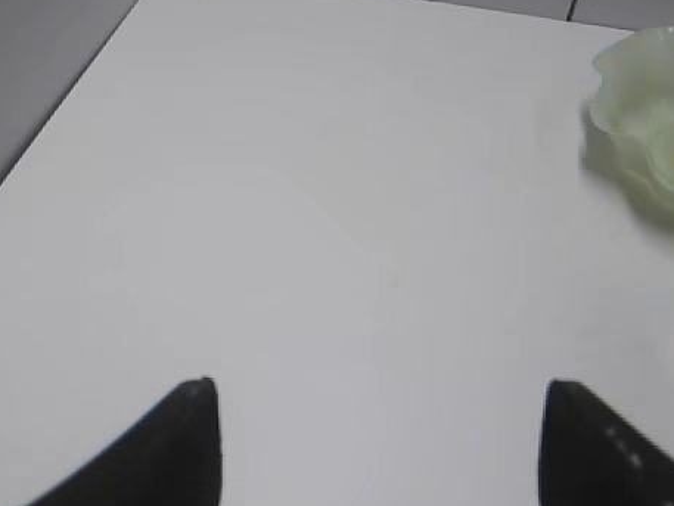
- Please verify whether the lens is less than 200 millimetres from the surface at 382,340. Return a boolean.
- False
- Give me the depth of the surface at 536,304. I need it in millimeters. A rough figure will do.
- 443 millimetres
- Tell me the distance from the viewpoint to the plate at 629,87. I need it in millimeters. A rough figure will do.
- 561 millimetres
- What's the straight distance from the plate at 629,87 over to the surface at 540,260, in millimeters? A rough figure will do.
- 190 millimetres
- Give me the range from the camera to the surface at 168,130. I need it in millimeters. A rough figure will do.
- 532 millimetres
